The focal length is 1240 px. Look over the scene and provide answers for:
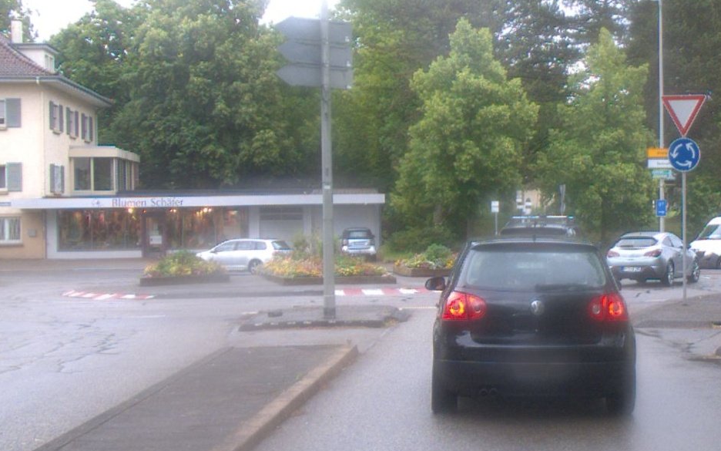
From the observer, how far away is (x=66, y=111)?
71.6 m

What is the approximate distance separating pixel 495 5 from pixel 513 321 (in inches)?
2436

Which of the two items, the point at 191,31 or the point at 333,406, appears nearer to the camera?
the point at 333,406

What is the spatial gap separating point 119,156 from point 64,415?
62.9 metres

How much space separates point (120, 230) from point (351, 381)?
56.0 m

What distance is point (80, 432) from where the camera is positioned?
9.05 metres

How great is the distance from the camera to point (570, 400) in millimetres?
11036

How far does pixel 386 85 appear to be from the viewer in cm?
7328

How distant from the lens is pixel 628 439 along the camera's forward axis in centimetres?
909

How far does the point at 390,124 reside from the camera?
72585 millimetres

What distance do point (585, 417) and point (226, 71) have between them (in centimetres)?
7176

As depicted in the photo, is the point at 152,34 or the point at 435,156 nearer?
the point at 435,156

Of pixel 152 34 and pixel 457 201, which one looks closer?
pixel 457 201

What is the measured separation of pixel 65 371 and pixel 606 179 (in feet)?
153

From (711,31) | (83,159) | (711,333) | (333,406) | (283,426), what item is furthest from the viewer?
(83,159)

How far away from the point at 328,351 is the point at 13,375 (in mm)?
3561

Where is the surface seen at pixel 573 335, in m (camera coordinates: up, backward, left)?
(-0.83, -9.68, -1.67)

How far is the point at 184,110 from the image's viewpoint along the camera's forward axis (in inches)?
3144

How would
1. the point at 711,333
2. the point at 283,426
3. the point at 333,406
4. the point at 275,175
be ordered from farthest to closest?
1. the point at 275,175
2. the point at 711,333
3. the point at 333,406
4. the point at 283,426

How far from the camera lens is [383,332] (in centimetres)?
1875

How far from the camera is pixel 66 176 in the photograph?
71290mm

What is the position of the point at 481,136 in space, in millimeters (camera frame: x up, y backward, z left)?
(3911, -57129, -5586)

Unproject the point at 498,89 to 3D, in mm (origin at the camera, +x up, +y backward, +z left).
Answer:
(6040, -57453, -6399)
